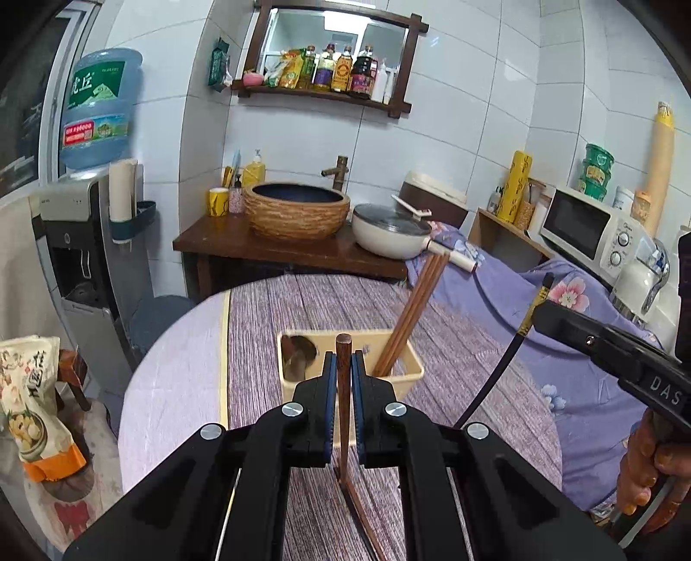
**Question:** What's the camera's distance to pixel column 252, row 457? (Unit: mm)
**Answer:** 58mm

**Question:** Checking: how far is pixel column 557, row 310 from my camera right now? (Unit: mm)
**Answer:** 110mm

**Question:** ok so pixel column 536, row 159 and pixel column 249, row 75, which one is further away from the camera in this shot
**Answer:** Pixel column 536, row 159

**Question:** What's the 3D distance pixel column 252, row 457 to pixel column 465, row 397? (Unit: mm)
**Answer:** 460mm

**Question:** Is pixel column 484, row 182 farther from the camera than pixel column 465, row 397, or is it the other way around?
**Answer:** Pixel column 484, row 182

